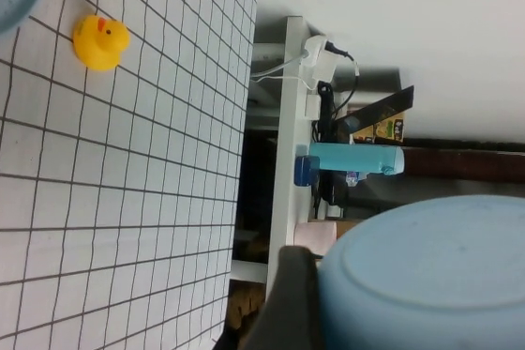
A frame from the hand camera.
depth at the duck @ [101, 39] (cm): 46
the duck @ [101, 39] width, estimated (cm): 4
